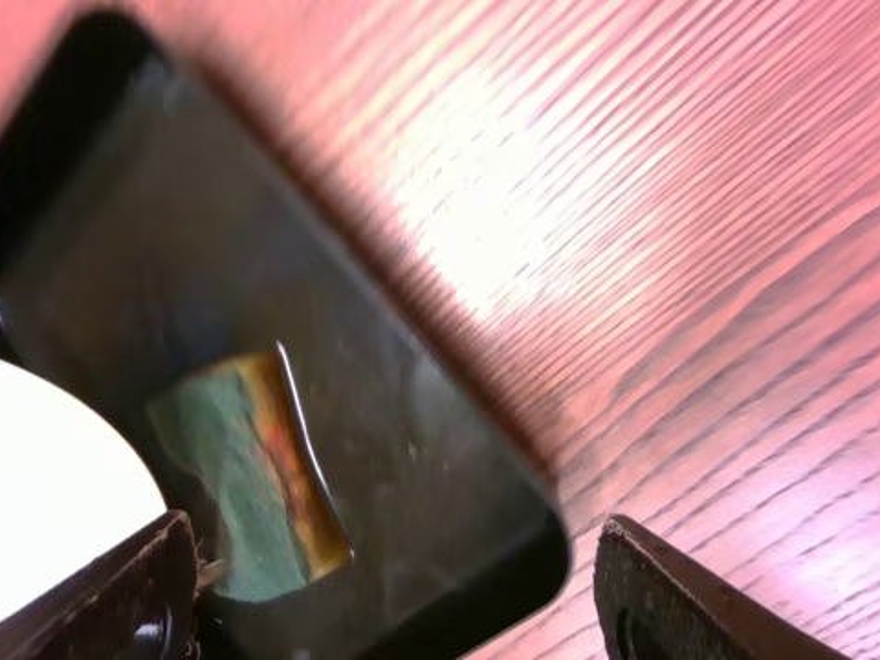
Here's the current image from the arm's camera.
Aligning the TCP with the green-and-yellow sponge at (252, 481) requires a shift to the left.
